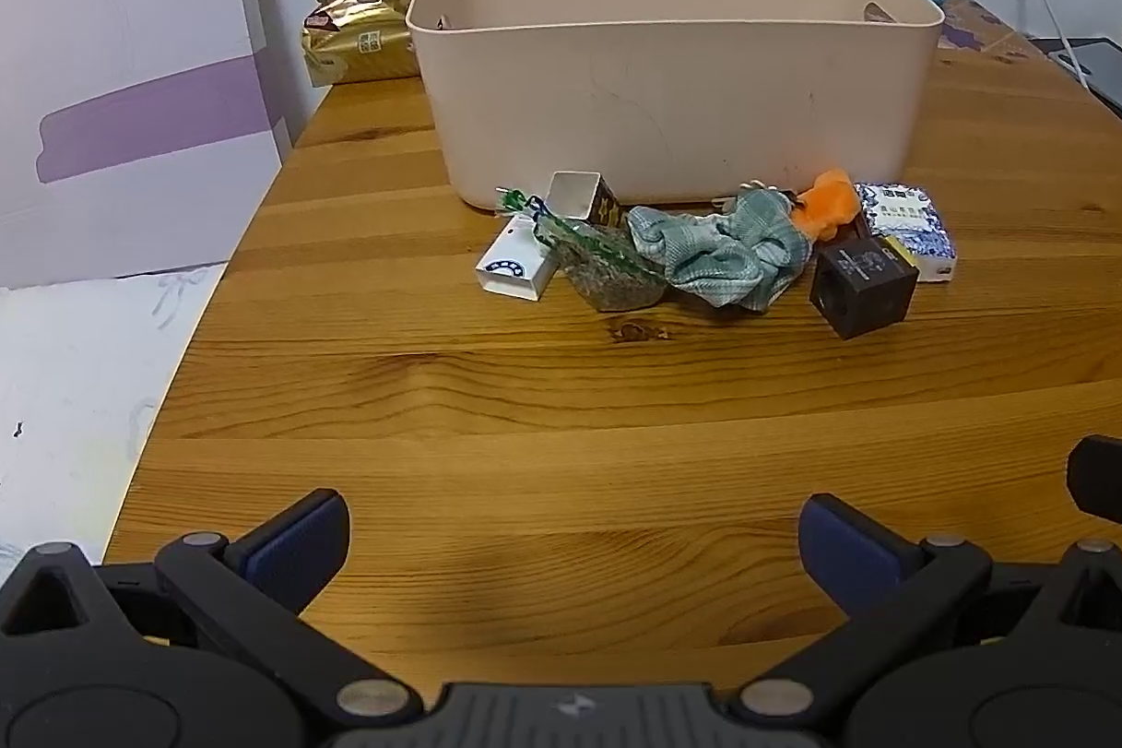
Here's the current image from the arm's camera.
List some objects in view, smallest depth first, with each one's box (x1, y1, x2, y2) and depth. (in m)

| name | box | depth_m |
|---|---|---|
| black small box | [810, 236, 919, 339] | 0.283 |
| green cloth | [628, 189, 811, 312] | 0.285 |
| orange toy | [791, 169, 860, 242] | 0.327 |
| white small box | [476, 214, 556, 301] | 0.331 |
| blue and white box | [855, 184, 957, 282] | 0.332 |

